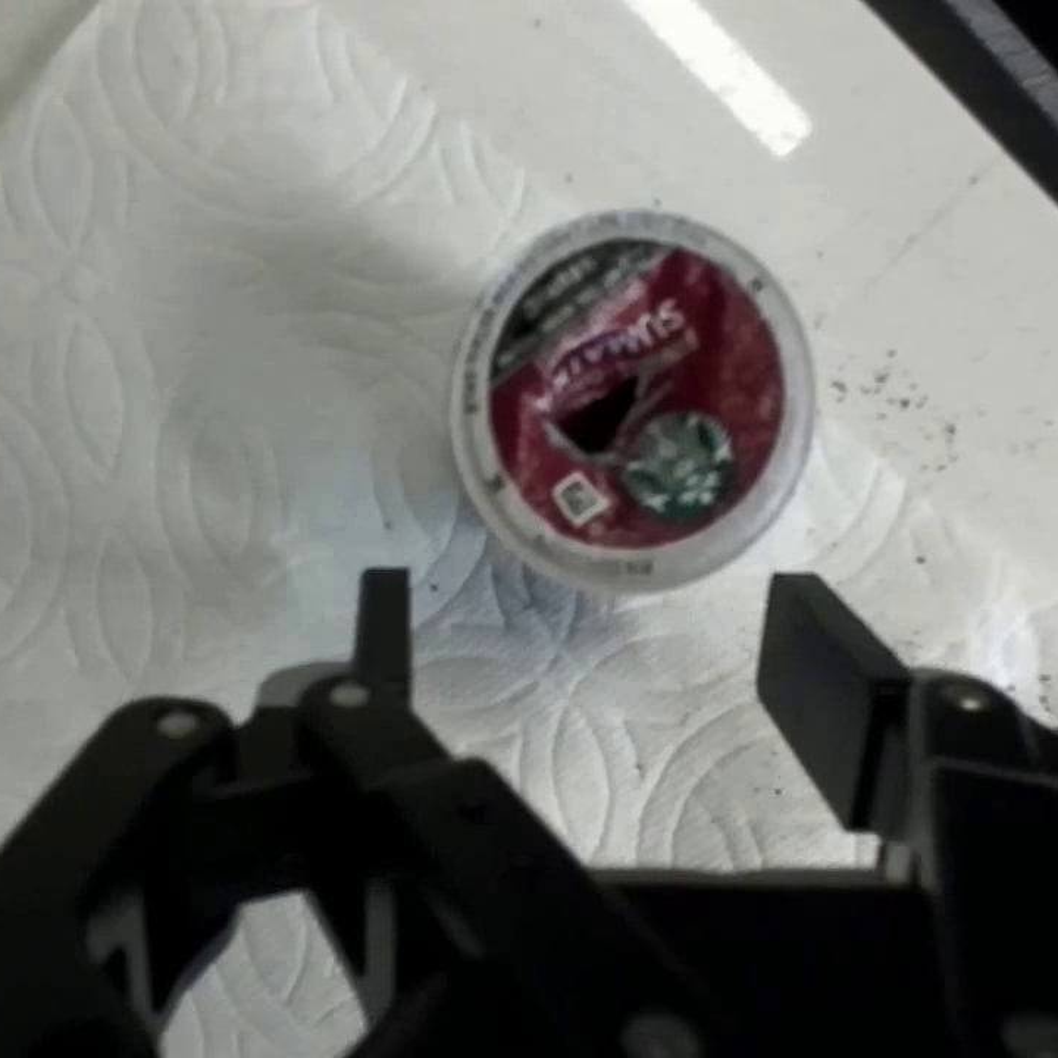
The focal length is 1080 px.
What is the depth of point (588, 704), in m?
0.19
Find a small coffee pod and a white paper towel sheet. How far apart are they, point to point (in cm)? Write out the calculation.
Small coffee pod: pixel (691, 331), depth ≈ 14.7 cm
White paper towel sheet: pixel (30, 485), depth ≈ 18.7 cm
Gap in the image plane ≈ 10.5 cm
Depth gap = 18.7 − 14.7 = 4.0 cm
Straight-line distance = √(gap in the image plane² + depth gap²) = √(10.5² + 4.0²) = 11.2 cm
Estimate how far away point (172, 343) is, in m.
0.19
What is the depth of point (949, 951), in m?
0.08
